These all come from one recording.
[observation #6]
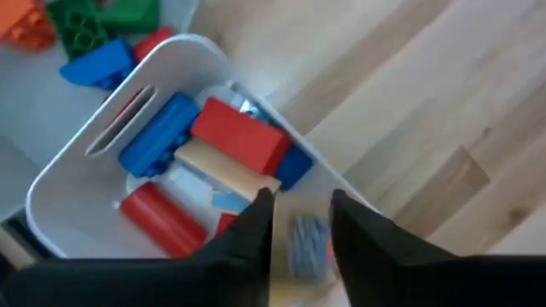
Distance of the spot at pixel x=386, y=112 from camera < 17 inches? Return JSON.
{"answer": true}
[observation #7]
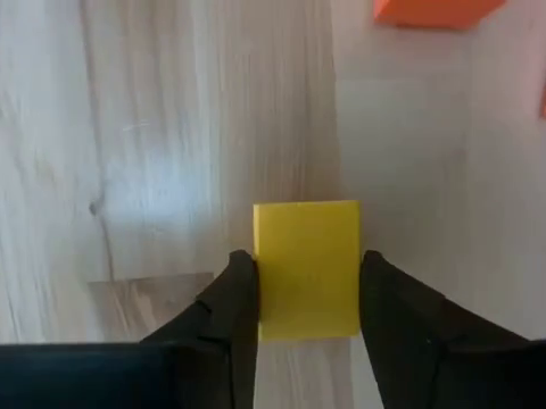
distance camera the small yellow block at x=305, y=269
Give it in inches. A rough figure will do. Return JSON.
{"answer_in": 4}
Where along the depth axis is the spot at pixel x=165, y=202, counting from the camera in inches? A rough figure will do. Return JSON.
{"answer_in": 5}
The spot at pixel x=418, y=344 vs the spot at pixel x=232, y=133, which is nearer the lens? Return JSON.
{"answer": "spot at pixel x=418, y=344"}
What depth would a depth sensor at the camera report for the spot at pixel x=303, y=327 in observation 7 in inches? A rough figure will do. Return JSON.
{"answer_in": 4}
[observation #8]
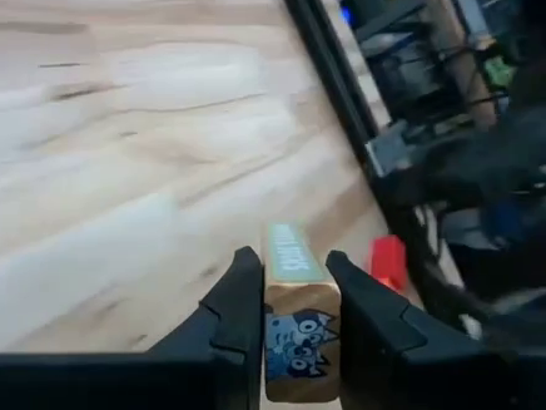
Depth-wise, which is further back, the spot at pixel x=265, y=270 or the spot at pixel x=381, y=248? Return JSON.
{"answer": "spot at pixel x=381, y=248"}
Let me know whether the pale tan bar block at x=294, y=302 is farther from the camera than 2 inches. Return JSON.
{"answer": true}
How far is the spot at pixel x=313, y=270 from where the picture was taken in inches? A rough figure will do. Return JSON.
{"answer_in": 3}
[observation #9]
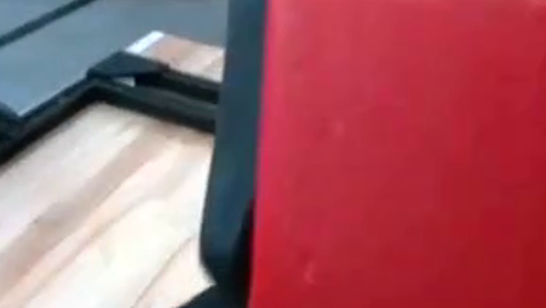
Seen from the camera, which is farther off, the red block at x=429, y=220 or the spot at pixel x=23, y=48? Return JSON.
{"answer": "spot at pixel x=23, y=48"}
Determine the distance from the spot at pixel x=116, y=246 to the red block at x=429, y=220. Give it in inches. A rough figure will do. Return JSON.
{"answer_in": 17}
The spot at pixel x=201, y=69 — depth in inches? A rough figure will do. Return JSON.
{"answer_in": 29}
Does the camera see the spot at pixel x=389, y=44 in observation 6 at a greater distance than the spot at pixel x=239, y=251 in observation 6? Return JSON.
{"answer": true}
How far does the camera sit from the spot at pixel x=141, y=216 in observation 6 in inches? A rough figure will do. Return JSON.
{"answer_in": 8}
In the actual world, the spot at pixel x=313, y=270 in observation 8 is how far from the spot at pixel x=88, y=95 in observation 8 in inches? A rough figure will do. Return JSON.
{"answer_in": 10}
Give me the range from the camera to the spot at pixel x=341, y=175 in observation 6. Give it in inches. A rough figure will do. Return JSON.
{"answer_in": 9}
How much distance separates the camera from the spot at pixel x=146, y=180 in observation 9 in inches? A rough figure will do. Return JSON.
{"answer_in": 22}
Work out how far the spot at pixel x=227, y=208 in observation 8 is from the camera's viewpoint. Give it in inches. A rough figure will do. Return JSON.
{"answer_in": 14}
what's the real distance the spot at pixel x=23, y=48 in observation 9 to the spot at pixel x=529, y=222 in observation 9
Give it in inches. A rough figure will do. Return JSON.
{"answer_in": 107}
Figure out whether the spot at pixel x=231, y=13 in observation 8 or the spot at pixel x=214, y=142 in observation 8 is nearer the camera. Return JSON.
{"answer": "spot at pixel x=214, y=142 in observation 8"}
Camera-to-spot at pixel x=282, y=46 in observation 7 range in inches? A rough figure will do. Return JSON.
{"answer_in": 5}
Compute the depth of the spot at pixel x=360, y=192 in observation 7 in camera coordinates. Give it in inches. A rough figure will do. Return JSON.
{"answer_in": 5}
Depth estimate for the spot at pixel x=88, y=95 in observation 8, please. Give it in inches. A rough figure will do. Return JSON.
{"answer_in": 11}
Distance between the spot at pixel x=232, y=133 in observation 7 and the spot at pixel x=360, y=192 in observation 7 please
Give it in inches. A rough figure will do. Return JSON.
{"answer_in": 2}
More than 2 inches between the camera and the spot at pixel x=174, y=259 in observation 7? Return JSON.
{"answer": true}
